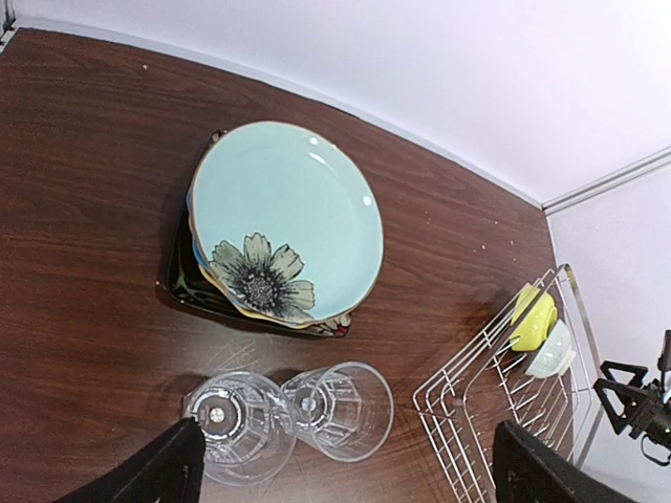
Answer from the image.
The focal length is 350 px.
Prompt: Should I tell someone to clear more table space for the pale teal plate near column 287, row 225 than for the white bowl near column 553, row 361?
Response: yes

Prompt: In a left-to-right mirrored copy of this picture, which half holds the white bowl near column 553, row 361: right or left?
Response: left

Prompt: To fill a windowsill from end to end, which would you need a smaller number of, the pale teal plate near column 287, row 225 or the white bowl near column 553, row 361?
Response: the pale teal plate

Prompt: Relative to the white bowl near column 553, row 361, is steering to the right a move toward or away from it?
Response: toward

